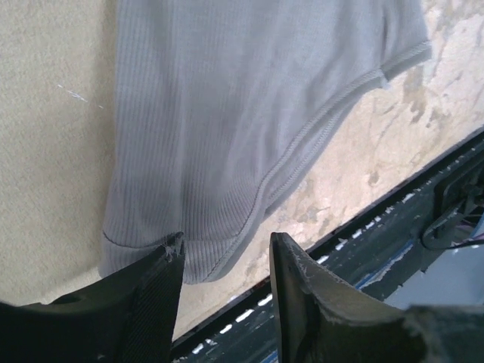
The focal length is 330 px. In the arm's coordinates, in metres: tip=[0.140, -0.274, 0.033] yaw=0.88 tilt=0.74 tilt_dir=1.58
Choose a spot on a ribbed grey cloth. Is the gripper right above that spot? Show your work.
Ribbed grey cloth: pixel (245, 75)
Going straight down, the gripper lands at: (208, 218)
Gap right in the picture ≈ 0.021 m
Gap up in the picture ≈ 0.069 m
Picture right, in the arm's axes = (cos(yaw), sin(yaw)) = (cos(0.88), sin(0.88)) = (0.637, 0.771)
Picture up, in the arm's axes = (-sin(yaw), cos(yaw)) = (-0.771, 0.637)
Move = gap right × picture right + gap up × picture up = 0.021 × (0.637, 0.771) + 0.069 × (-0.771, 0.637) = (-0.040, 0.060) m
Goal = tip + move = (0.140, -0.274) + (-0.040, 0.060) = (0.100, -0.214) m
Distance to move = √((-0.040)² + 0.060²) = 0.072 m
Lined up (within 0.02 m)? 0.072 ≥ 0.02, so no
